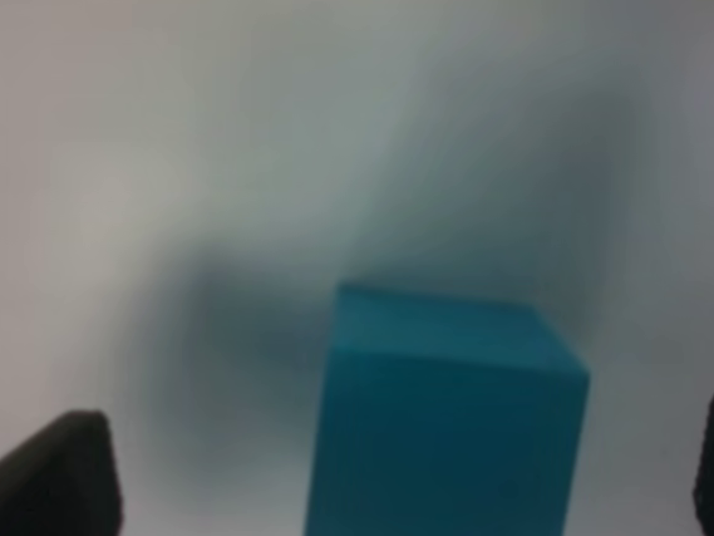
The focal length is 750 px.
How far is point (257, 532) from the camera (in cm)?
15.0
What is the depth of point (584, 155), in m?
0.143
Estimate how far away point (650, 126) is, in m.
0.142
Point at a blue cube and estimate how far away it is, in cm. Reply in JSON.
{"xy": [442, 427], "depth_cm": 10.6}
